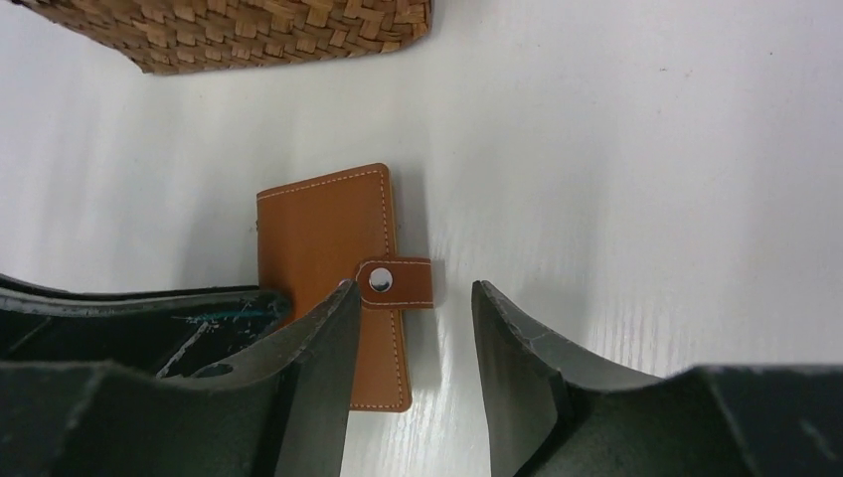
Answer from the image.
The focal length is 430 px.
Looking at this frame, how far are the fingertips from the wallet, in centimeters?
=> Something like 6.2 cm.
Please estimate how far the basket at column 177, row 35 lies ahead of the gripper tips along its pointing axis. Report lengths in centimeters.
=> 12.4 cm or so.
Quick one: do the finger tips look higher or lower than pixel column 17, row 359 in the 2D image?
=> The finger tips are higher in the 2D image.
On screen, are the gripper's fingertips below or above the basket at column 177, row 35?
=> The gripper's fingertips appear below the basket at column 177, row 35 in the frame.
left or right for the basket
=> Left!
